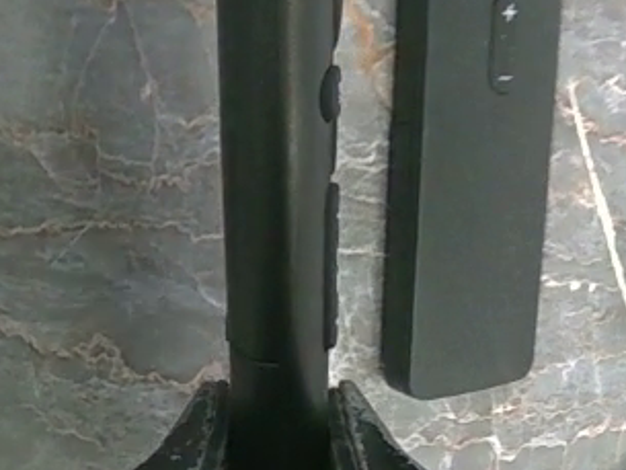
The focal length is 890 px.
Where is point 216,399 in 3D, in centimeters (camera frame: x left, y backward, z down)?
(1.4, -13.0, 2.4)

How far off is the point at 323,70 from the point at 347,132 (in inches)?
2.88

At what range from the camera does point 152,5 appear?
0.15 meters

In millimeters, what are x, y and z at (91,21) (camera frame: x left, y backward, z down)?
(35, -142, -34)

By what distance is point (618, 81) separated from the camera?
22.4 cm

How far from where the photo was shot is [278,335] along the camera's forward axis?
108 mm

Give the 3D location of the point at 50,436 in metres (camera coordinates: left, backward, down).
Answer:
(0.044, -0.146, 0.034)

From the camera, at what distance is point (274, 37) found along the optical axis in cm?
9.9

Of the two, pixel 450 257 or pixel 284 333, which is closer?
pixel 284 333

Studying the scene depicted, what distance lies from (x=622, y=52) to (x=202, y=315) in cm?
12.9

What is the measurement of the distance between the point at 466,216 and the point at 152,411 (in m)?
0.07

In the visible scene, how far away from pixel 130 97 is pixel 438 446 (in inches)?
4.26

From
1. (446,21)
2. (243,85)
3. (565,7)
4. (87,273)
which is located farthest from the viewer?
(565,7)

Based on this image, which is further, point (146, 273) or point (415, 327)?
point (415, 327)

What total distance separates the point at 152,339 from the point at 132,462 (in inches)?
0.89

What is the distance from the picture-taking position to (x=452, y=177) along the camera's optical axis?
0.18 metres

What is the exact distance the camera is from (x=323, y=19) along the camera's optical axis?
101mm

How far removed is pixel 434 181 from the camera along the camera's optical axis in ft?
0.58

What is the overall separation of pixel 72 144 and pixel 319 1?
0.194ft

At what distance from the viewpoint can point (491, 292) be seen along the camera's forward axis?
0.620 feet

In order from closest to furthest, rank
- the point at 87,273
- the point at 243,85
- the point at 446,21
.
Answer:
the point at 243,85, the point at 87,273, the point at 446,21

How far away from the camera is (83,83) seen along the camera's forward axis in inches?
5.61

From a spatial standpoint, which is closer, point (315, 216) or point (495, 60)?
point (315, 216)
